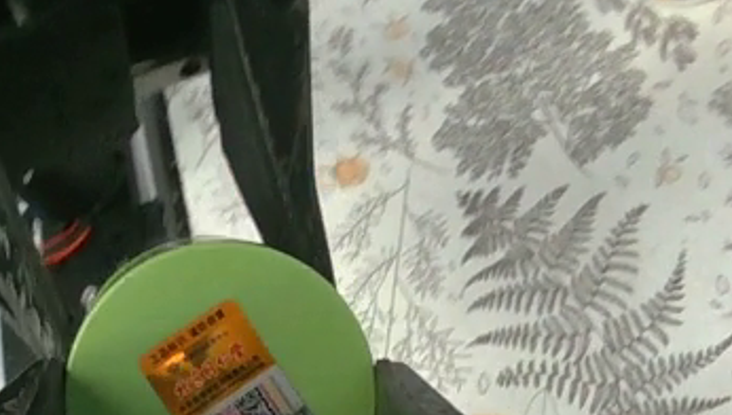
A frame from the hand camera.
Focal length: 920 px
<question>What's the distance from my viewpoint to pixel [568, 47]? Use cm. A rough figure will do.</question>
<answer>50 cm</answer>
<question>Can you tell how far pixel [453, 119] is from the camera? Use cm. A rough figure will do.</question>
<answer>50 cm</answer>
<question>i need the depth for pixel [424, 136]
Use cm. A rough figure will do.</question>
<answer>51 cm</answer>
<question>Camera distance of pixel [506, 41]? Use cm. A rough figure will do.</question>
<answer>52 cm</answer>
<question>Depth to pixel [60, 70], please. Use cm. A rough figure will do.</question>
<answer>20 cm</answer>
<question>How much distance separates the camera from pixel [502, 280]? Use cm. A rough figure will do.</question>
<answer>45 cm</answer>
